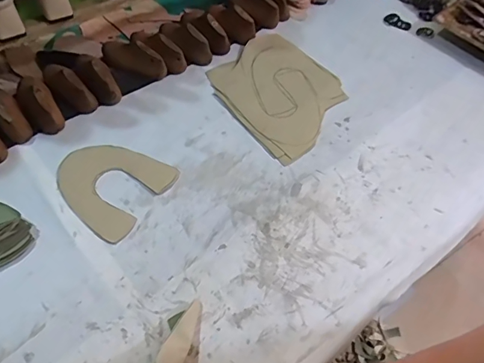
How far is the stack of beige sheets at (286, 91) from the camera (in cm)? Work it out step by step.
Endpoints: (223, 63), (309, 150)
Physical size ≈ 23.0 cm
Apparent size = √((309 − 223)² + (150 − 63)²) = 122 px
Focal length ≈ 420 px
Distance = focal length × physical size ÷ apparent size = 420 × 23.0 ÷ 122 = 79.2 cm
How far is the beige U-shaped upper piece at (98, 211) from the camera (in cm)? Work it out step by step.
Endpoints: (166, 163), (99, 237)
Physical size ≈ 15.6 cm
Apparent size = √((166 − 99)² + (237 − 163)²) = 100 px
Distance = focal length × physical size ÷ apparent size = 420 × 15.6 ÷ 100 = 65.5 cm
